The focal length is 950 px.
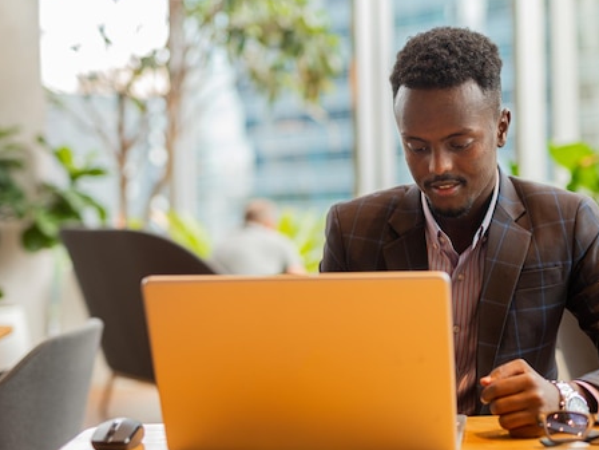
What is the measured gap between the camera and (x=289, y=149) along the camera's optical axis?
609 centimetres

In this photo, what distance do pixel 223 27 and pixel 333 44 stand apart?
0.67m

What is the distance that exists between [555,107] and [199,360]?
14.0 feet

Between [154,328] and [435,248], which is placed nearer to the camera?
[154,328]

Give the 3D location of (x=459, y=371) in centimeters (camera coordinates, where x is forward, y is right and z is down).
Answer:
(178, 30, 27)

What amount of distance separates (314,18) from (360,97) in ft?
1.79

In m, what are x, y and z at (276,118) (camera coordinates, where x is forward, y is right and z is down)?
(6.12, -0.15, -0.68)

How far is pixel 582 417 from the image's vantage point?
130 centimetres

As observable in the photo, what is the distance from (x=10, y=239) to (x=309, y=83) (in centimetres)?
194

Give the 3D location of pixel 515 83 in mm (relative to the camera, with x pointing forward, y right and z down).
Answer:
(5158, 1180, -771)

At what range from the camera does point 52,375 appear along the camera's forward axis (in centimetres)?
238

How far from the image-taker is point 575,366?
2.47 metres

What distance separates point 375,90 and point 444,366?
467 centimetres

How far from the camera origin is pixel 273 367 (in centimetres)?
117

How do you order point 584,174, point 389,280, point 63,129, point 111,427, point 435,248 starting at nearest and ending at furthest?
1. point 389,280
2. point 111,427
3. point 435,248
4. point 584,174
5. point 63,129

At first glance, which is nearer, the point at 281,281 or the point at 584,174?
the point at 281,281

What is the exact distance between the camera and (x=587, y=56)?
502cm

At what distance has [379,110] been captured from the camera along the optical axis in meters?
5.69

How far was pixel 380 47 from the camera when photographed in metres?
5.62

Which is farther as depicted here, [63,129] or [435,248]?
[63,129]

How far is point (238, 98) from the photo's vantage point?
6.14 m

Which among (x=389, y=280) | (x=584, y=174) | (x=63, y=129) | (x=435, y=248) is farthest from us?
(x=63, y=129)

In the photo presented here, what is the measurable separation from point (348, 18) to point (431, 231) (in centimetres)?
403
